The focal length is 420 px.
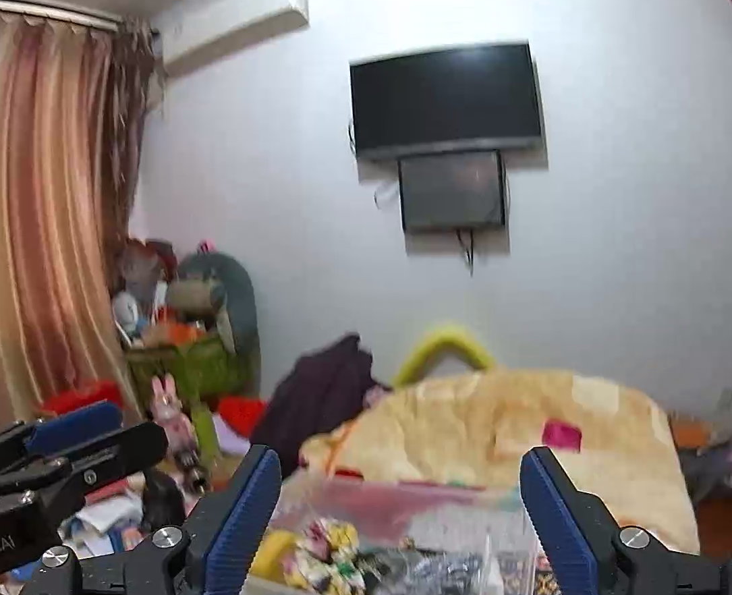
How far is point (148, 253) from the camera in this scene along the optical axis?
193.0 cm

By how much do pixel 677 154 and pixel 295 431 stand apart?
167.2cm

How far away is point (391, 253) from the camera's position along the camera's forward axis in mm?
1713

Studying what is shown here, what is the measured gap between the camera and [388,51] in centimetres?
156.8

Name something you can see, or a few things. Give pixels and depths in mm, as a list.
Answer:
- beige blanket (511, 417): 809 mm
- floral scrunchie (332, 555): 300 mm

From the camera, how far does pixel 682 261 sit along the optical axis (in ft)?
4.244

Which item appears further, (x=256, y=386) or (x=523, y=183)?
(x=256, y=386)

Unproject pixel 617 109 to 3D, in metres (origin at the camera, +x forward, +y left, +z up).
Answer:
(1.294, -0.948, 0.772)

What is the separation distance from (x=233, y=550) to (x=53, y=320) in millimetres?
1983

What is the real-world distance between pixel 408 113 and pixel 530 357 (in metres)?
1.085

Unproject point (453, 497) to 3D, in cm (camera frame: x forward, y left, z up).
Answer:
(37.9, -8.6, -20.0)

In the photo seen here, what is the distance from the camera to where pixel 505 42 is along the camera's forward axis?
4.378 ft

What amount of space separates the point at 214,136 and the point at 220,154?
0.114 meters

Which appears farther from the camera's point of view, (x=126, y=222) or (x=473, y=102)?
(x=126, y=222)

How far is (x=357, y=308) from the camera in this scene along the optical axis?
5.919 ft

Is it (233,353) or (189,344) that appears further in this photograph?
(233,353)

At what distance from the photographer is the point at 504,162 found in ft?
4.889

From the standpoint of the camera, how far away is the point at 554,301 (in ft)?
4.964
